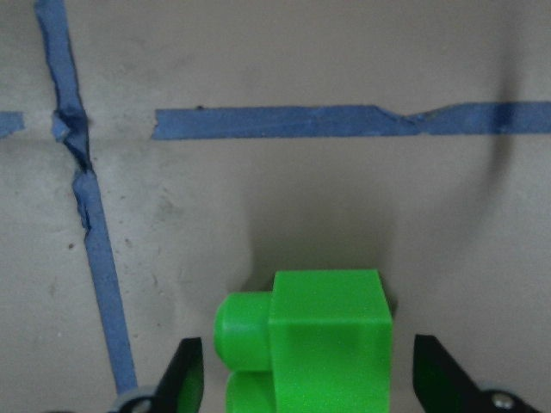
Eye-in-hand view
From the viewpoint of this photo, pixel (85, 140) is 13.8 centimeters away.
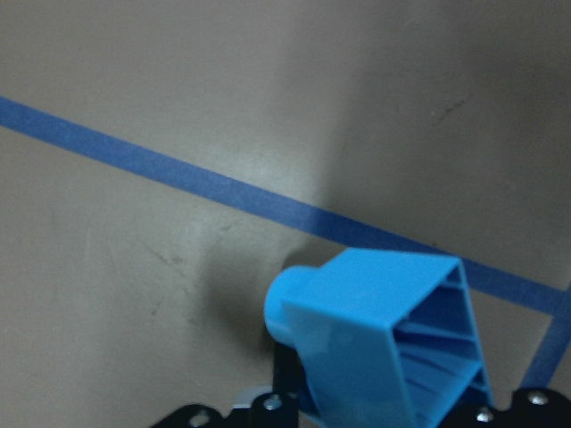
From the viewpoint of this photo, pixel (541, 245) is 14.8 centimeters away.
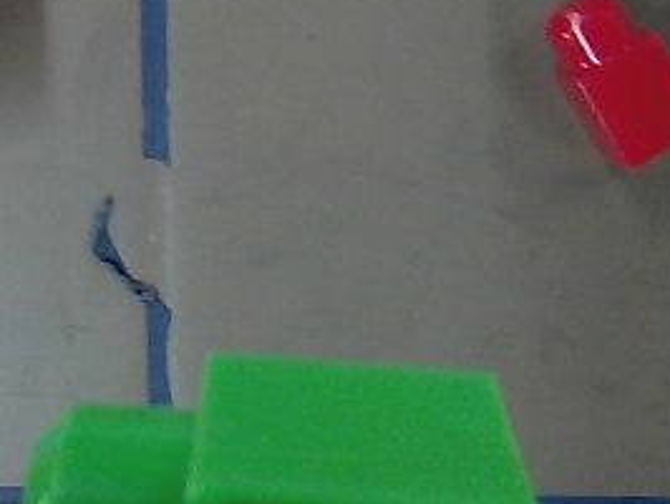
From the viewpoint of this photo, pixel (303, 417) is 14.1 centimeters away.
